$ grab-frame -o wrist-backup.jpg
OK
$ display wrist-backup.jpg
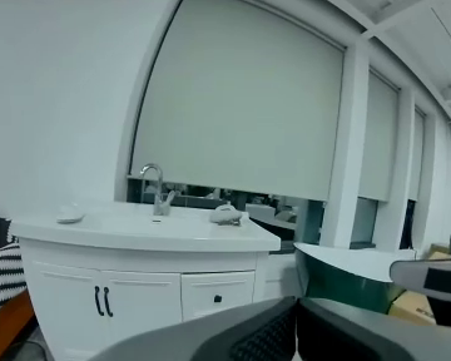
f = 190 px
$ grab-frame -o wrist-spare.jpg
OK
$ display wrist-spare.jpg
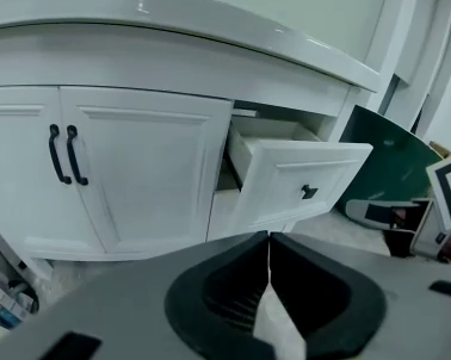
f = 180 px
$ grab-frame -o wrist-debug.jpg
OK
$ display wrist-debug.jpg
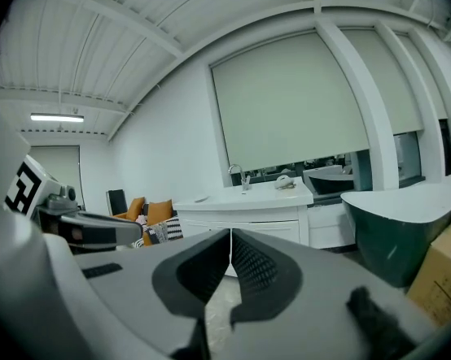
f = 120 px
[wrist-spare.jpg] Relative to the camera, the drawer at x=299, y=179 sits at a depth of 0.3 m.
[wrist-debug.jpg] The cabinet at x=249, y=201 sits 0.7 m from the camera.
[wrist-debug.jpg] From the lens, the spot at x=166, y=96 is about 1.7 m away.
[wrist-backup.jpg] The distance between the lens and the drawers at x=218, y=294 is 0.7 m.
